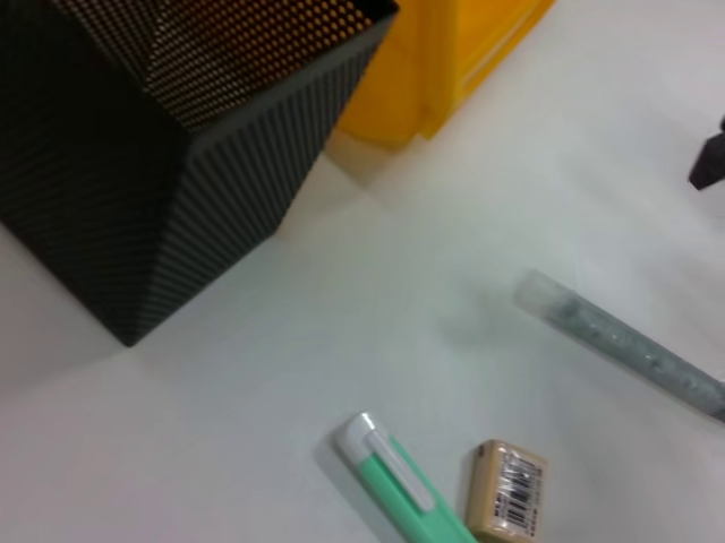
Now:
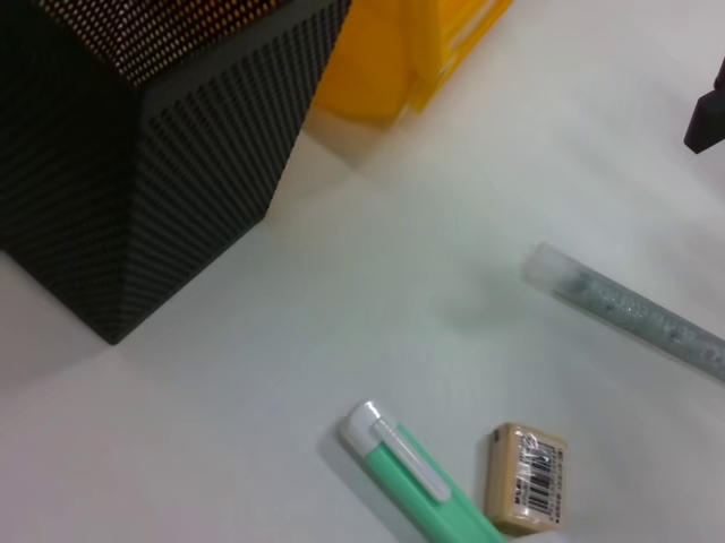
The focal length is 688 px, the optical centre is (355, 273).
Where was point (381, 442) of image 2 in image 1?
[373, 453]
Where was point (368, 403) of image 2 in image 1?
[364, 414]
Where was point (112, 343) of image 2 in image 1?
[128, 345]
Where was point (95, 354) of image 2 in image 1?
[110, 355]
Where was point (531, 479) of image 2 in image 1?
[511, 493]
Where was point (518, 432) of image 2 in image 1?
[501, 449]
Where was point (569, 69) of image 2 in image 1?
[572, 101]
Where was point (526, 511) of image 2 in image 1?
[504, 524]
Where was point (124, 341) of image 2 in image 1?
[139, 343]
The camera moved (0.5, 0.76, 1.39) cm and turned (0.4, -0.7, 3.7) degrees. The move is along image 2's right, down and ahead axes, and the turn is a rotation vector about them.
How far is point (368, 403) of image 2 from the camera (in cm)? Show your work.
In image 1: (364, 414)
Lens distortion: small
With the camera's turn undone = (364, 414) rotated by (-0.4, 0.7, -3.7) degrees = (382, 418)
Disparity in y = 418 - 403 = 15 px
Pixels from centre = 418 - 273 = 145 px
Depth = (focal length * move down - pixels from centre * move ahead) / disparity = (688 * 0.76 - 145 * 1.39) / 15 = (522.88 - 201.55) / 15 = 321.33 / 15 = 21.4 cm
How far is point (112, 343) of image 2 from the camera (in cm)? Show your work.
In image 1: (128, 345)
Lens distortion: small
With the camera's turn undone = (128, 345) rotated by (-0.4, 0.7, -3.7) degrees = (142, 364)
Disparity in x = 142 - 112 = 30 px
Pixels from centre = 142 - 355 = -213 px
Depth = (focal length * move right - pixels from centre * move ahead) / disparity = (688 * 0.5 - (-213) * 1.39) / 30 = (344 - (-296.07)) / 30 = 640.07 / 30 = 21.3 cm
